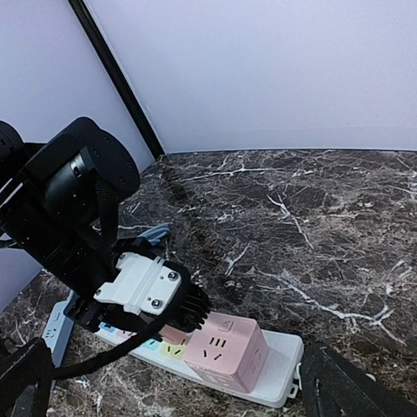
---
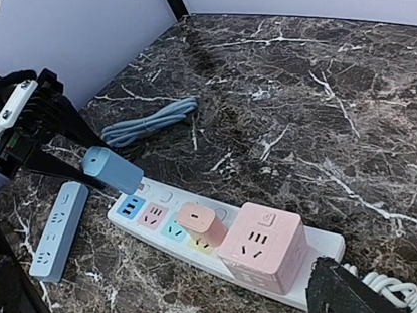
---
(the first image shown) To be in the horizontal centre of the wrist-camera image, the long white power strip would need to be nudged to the left.
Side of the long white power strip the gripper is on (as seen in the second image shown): right
